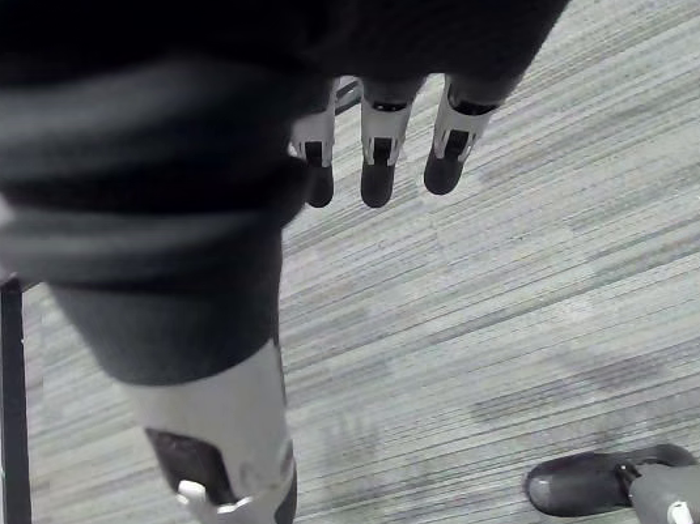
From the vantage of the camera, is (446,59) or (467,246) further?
(467,246)

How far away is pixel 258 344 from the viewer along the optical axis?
0.237ft

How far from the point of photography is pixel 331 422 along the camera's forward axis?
26.18 inches

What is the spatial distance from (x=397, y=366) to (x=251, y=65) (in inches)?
25.40

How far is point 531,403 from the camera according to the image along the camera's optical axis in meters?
0.579

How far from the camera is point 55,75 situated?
47 mm

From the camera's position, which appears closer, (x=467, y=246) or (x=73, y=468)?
(x=467, y=246)

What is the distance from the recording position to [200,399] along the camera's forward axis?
7.0cm

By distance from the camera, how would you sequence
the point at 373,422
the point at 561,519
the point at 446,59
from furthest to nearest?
the point at 373,422 > the point at 561,519 > the point at 446,59

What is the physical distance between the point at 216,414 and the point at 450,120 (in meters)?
0.114

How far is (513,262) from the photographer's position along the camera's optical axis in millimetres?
657

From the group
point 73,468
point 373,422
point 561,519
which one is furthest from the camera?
point 73,468

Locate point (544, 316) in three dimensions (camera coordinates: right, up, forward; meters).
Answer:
(0.297, -0.085, 0.615)

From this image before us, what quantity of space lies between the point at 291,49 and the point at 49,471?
119.6 centimetres

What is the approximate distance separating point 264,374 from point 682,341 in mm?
675

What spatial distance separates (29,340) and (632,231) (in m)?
1.315

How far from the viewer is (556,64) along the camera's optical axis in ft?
2.461

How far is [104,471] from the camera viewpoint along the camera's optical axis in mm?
818

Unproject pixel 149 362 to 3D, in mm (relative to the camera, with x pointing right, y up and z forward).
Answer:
(-33, -17, 63)

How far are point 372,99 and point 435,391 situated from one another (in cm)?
54.9

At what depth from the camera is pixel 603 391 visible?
560mm

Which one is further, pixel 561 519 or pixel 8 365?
pixel 8 365

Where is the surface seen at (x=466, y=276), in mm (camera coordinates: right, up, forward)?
(194, -25, 673)
